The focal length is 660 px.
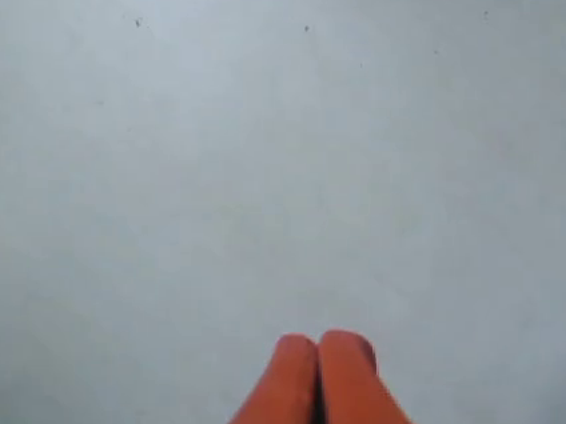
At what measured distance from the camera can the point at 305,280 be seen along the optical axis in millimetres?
259

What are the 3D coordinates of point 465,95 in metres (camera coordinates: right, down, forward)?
(0.067, -0.043, 0.239)

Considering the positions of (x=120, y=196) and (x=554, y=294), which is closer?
(x=554, y=294)

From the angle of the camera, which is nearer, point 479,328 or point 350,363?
point 350,363

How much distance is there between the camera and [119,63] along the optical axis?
0.923 feet

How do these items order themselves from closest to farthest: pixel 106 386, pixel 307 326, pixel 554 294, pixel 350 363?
pixel 350 363 → pixel 554 294 → pixel 307 326 → pixel 106 386

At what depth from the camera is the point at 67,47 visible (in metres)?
0.288

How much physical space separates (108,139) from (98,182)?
0.019m

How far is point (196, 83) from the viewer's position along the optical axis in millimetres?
271

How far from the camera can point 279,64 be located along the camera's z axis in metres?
0.260

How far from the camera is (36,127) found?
0.963 ft

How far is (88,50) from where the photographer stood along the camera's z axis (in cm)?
28.5

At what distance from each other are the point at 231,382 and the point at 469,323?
0.322 ft

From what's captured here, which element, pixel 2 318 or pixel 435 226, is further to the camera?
pixel 2 318

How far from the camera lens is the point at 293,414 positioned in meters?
0.088

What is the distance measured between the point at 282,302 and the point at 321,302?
0.016m

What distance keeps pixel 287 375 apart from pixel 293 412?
1.0 centimetres

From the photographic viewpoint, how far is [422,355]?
0.247m

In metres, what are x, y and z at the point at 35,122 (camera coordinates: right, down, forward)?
(-0.107, -0.039, 0.294)

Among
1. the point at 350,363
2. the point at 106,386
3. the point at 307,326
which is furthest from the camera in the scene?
the point at 106,386

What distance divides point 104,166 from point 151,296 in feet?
0.193

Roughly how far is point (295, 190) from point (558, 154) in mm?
99

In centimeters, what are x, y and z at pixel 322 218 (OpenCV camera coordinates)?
(1.5, 0.2, 25.7)
